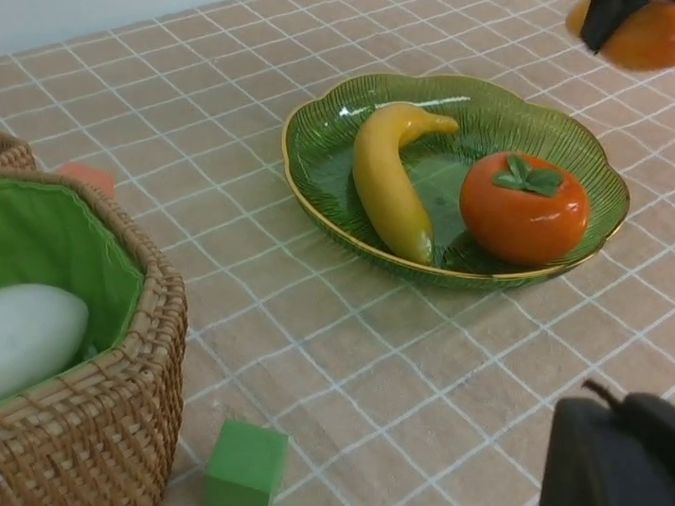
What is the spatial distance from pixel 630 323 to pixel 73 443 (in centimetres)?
41.7

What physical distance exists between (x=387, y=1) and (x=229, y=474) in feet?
2.300

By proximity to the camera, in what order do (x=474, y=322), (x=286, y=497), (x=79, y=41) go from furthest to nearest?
1. (x=79, y=41)
2. (x=474, y=322)
3. (x=286, y=497)

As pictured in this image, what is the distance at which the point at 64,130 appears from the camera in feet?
2.300

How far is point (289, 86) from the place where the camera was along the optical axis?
806 millimetres

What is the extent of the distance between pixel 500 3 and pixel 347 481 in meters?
0.716

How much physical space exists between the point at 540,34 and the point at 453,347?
523 millimetres

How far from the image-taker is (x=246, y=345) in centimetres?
54.2

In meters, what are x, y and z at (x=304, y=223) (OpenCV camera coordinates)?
(-0.025, -0.022, 0.646)

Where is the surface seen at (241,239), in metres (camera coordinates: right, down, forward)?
(-0.070, -0.010, 0.623)

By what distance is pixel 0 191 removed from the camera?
41.8 cm

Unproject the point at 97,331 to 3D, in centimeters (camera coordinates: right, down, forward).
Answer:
(-12.3, 4.0, 43.0)

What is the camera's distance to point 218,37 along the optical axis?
0.865m

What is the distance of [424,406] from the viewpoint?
525 mm

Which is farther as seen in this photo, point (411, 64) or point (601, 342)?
point (411, 64)

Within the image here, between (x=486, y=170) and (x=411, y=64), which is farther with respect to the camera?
(x=411, y=64)

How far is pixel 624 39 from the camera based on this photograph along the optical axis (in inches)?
25.81

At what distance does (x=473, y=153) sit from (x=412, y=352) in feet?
0.735

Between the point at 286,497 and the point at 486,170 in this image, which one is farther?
the point at 486,170

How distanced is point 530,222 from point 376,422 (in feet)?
0.555

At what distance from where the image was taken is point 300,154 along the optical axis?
66.5 centimetres

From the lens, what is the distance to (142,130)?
716mm

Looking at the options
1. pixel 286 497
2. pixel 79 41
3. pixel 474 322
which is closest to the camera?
pixel 286 497
